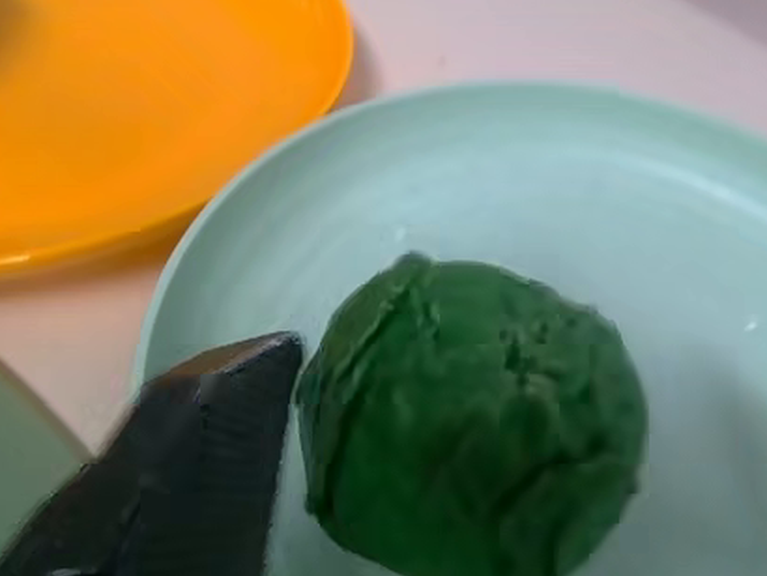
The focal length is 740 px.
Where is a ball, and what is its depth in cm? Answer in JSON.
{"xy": [472, 423], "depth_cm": 9.2}
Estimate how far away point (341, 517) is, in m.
0.099
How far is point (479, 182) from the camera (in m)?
0.209
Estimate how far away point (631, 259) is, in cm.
20.2
